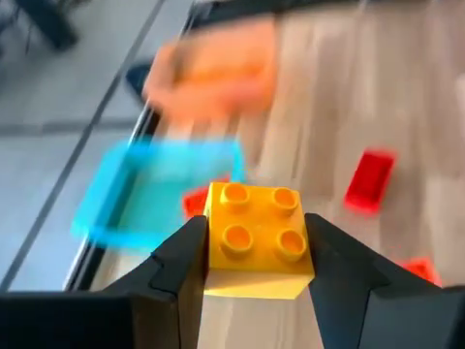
the small yellow block near [256, 237] est. width ... 2.9 cm.
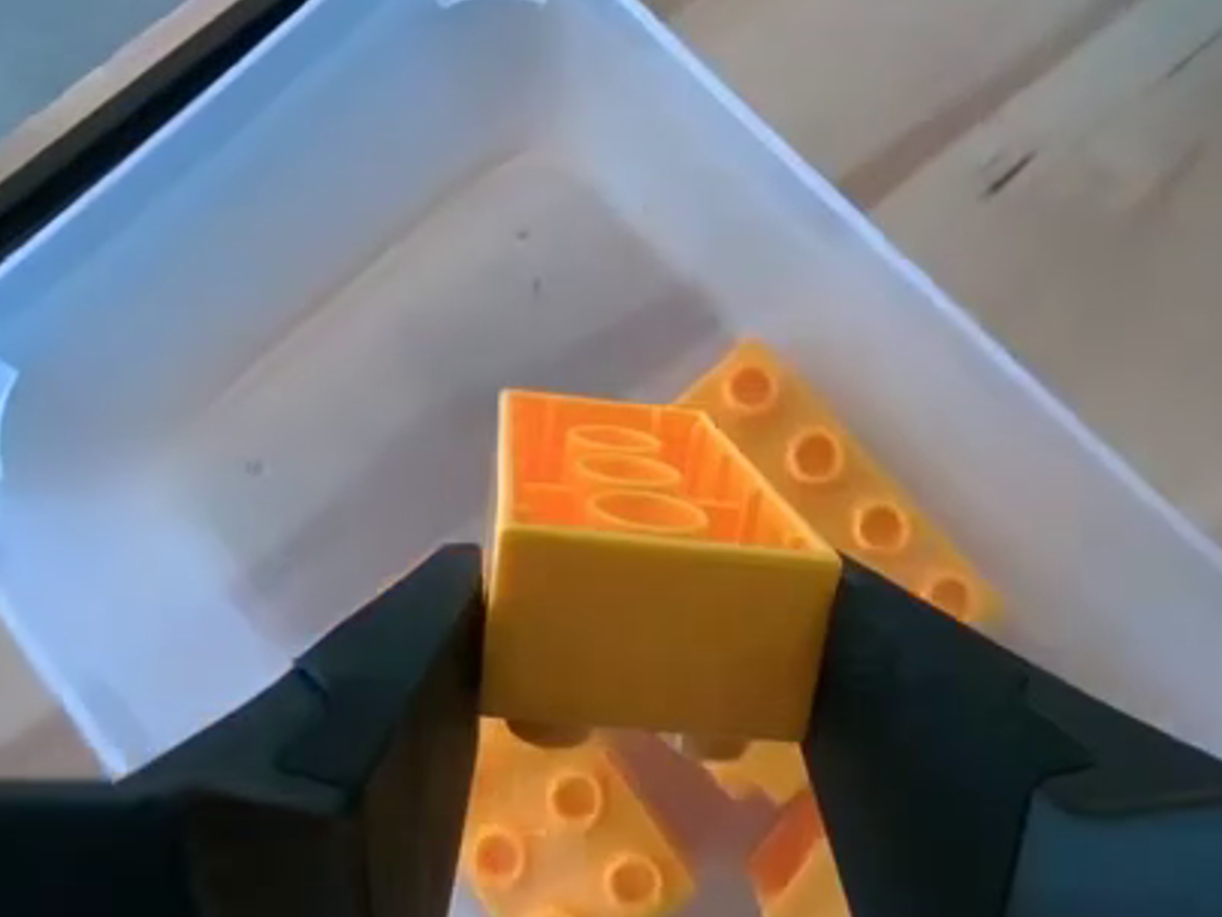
the yellow block near [659, 574] est. width ... 3.3 cm.
